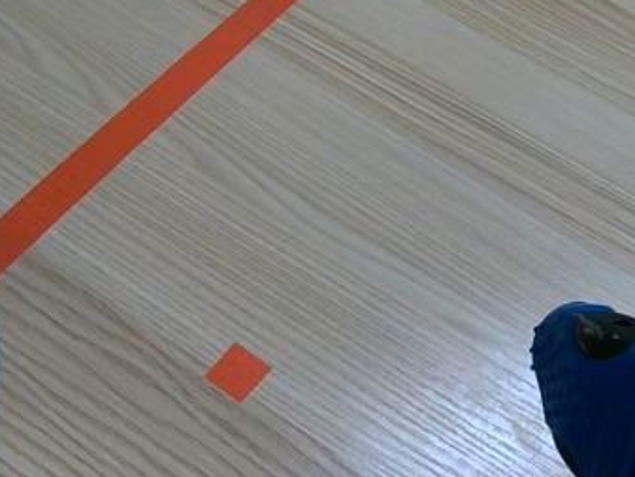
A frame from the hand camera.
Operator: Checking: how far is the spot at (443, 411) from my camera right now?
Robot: 11.9 inches
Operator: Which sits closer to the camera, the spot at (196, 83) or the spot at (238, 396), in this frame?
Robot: The spot at (238, 396)
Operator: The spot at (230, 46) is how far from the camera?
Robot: 15.7 inches
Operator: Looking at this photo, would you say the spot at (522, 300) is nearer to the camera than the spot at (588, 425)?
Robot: No
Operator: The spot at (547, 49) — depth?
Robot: 16.7 inches
